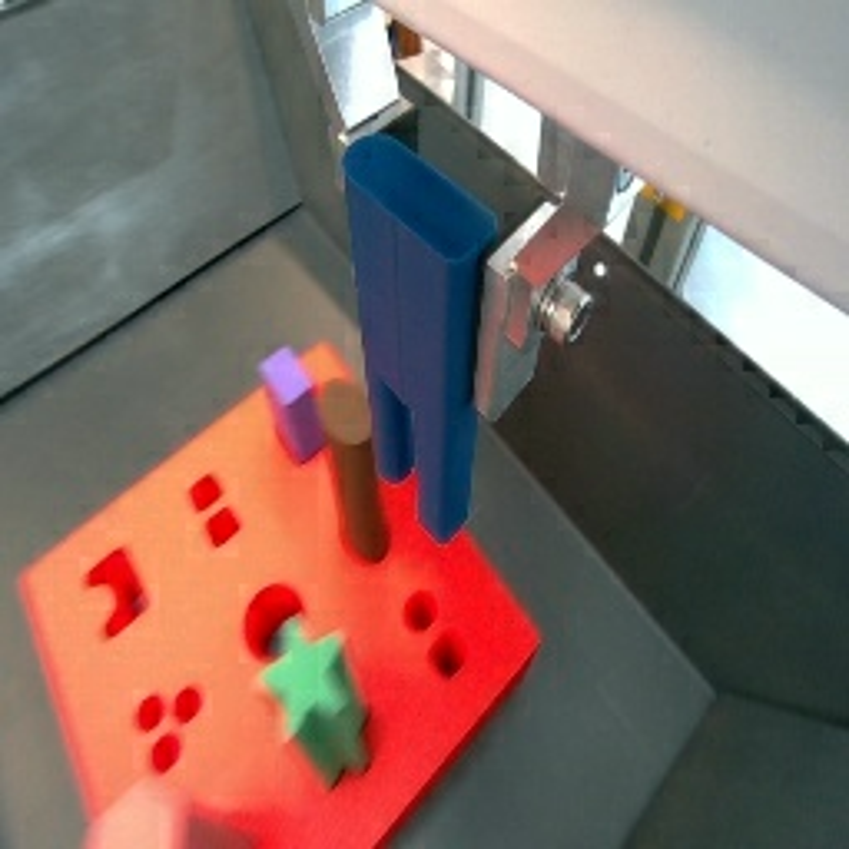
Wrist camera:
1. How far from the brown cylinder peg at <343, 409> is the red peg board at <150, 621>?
approx. 0.166 m
